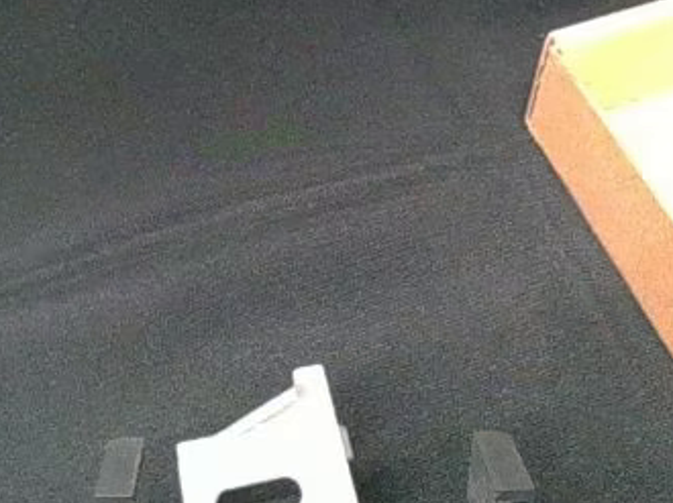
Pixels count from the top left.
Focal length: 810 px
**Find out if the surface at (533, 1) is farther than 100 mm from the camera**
yes

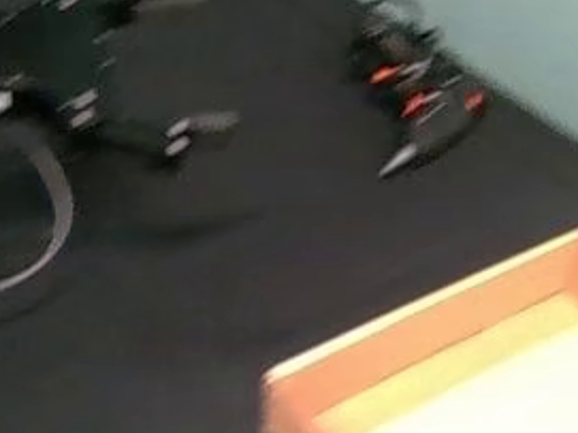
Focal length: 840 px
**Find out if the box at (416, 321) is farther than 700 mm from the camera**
no

